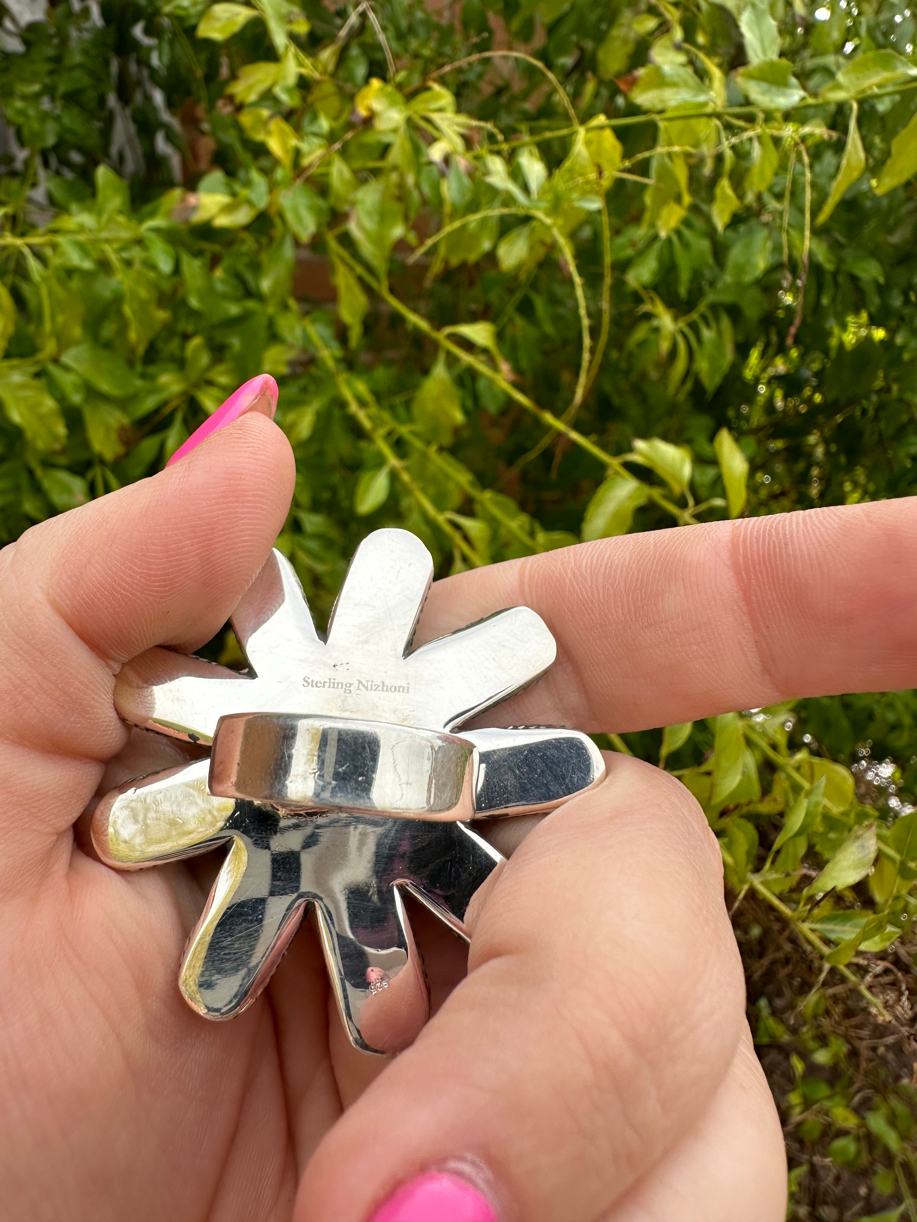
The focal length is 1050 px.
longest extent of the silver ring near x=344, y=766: 0.8 inches
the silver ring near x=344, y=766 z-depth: 3.3 inches
